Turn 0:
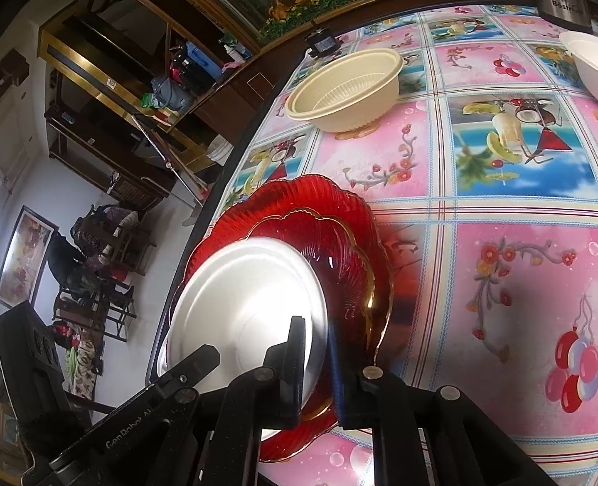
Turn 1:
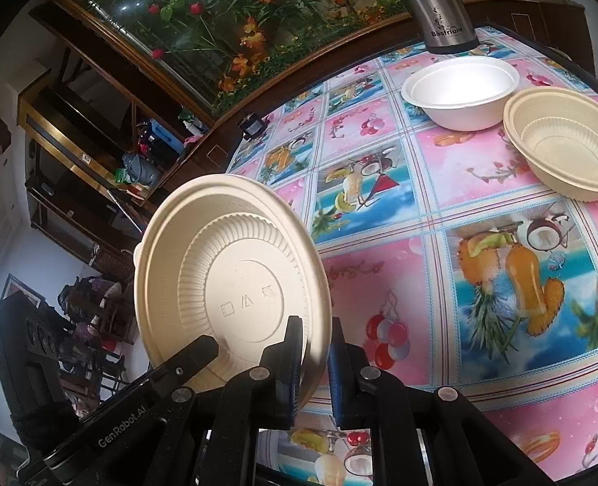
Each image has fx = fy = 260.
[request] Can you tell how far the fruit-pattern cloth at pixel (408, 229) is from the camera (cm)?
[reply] It's 21.8 centimetres away.
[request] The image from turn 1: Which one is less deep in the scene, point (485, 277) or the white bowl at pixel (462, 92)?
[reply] The closer one is point (485, 277).
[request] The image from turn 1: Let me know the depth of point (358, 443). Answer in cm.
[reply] Depth: 13.6 centimetres.
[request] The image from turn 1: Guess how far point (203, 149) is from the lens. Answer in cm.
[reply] 148.8 centimetres, roughly.
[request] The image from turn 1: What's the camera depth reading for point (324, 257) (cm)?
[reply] 26.4 centimetres from the camera.
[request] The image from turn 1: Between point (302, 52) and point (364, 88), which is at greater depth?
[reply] Point (302, 52) is further.
